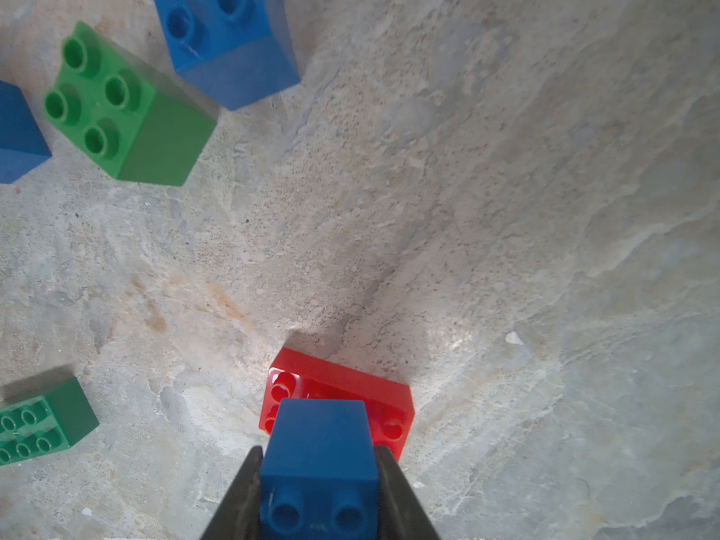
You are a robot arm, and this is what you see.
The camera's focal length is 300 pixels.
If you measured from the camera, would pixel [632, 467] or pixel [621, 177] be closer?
Pixel [621, 177]

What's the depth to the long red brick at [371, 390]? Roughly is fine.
Roughly 13 centimetres

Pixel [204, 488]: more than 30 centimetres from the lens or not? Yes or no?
No

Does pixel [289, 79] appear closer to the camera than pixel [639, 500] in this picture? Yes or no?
Yes

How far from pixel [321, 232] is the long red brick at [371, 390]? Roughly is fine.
Roughly 7 centimetres

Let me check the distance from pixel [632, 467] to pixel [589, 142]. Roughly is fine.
Roughly 13 centimetres

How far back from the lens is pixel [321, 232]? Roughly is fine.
Roughly 13 centimetres

